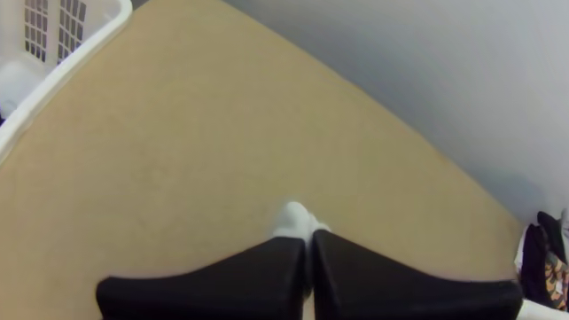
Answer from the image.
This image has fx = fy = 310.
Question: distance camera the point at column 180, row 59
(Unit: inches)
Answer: 14.6 inches

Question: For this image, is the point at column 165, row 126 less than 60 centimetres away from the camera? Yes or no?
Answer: yes

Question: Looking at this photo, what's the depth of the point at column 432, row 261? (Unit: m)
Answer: 0.419 metres

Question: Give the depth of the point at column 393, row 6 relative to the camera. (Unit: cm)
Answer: 50.1 centimetres

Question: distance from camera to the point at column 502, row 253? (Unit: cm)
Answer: 53.5 centimetres

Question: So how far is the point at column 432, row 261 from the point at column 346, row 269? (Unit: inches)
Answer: 17.3 inches

